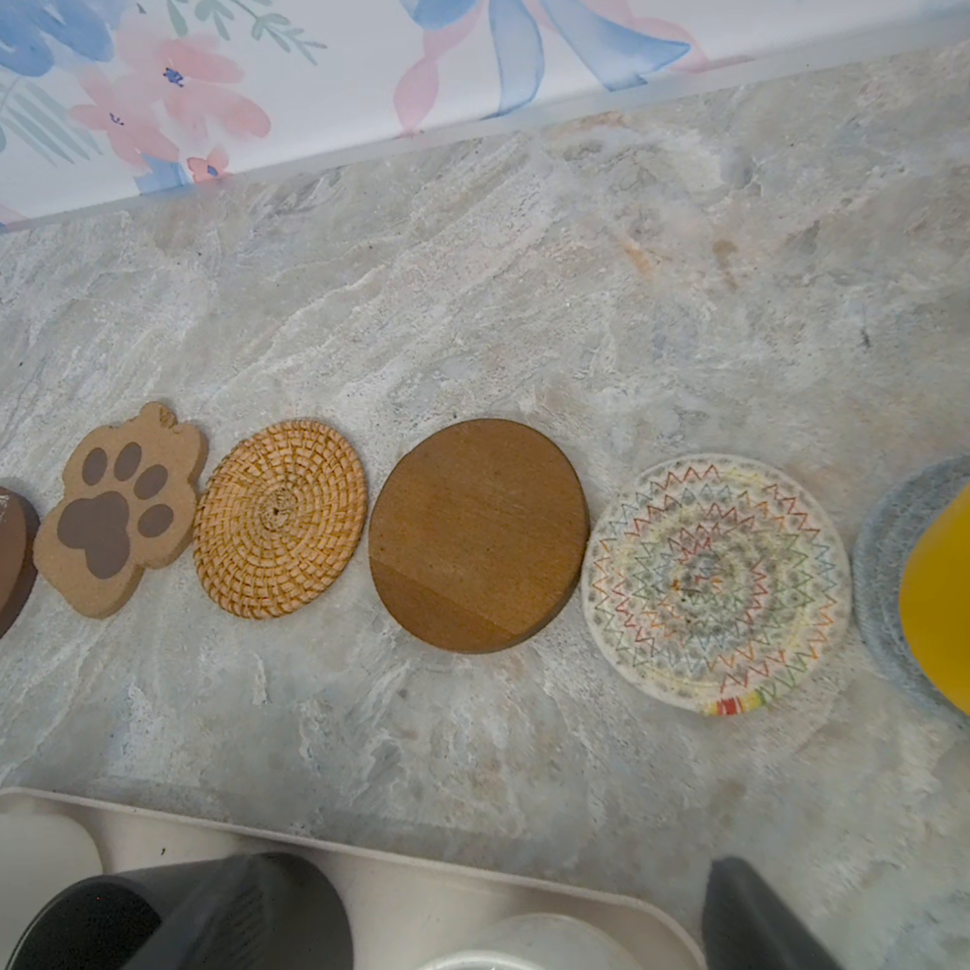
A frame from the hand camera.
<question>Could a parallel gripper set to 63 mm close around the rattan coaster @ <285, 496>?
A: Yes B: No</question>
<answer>B</answer>
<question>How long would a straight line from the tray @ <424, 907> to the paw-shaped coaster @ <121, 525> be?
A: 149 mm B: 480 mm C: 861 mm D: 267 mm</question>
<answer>D</answer>
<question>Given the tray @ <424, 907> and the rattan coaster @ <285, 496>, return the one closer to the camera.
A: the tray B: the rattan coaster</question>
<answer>A</answer>
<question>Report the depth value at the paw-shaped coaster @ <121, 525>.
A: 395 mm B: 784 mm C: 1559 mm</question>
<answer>A</answer>
